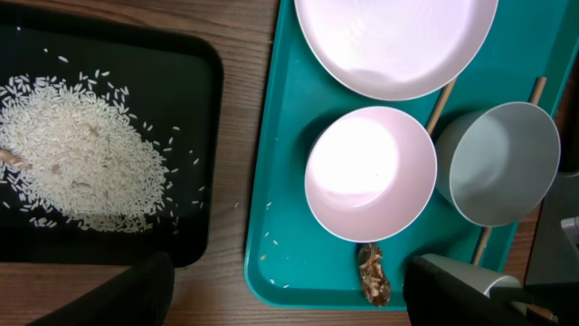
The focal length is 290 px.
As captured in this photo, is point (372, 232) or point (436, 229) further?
point (436, 229)

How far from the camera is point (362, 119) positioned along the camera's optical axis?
27.0 centimetres

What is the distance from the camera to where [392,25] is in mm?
268

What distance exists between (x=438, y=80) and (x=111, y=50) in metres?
0.286

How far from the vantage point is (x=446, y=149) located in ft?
0.906

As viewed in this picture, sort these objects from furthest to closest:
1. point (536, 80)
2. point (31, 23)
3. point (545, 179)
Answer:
point (536, 80)
point (545, 179)
point (31, 23)

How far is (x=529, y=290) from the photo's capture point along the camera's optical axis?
0.854ft

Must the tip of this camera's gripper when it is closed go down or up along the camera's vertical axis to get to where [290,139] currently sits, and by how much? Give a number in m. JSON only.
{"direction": "up", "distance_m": 0.057}

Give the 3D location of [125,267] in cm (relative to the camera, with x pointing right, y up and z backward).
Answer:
(-16.1, -10.1, -28.4)

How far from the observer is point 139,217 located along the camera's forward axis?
0.888 feet

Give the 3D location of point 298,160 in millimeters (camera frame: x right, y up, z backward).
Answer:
(8, 3, -286)

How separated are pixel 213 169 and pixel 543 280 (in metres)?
0.410

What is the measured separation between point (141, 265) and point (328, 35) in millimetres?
239

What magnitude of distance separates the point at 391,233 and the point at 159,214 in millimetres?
215

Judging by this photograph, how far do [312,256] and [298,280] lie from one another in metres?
0.031

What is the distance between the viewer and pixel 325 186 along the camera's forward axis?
28.8cm

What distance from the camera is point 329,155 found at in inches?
11.06

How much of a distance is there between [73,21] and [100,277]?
0.746 feet

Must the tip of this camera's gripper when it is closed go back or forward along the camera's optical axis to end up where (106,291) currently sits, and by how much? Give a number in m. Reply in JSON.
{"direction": "back", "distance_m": 0.029}

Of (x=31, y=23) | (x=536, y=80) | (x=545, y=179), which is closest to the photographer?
(x=31, y=23)

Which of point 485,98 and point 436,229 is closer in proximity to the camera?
point 485,98

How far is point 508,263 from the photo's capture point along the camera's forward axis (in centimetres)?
36.6

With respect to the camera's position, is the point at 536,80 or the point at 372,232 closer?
the point at 372,232

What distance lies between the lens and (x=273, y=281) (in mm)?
310

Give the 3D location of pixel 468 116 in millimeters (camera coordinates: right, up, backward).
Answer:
(171, 46, -282)

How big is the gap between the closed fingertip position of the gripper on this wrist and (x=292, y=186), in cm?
19.6

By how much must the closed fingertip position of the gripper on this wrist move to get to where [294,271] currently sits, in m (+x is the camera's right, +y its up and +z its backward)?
(0.005, -0.080, -0.217)
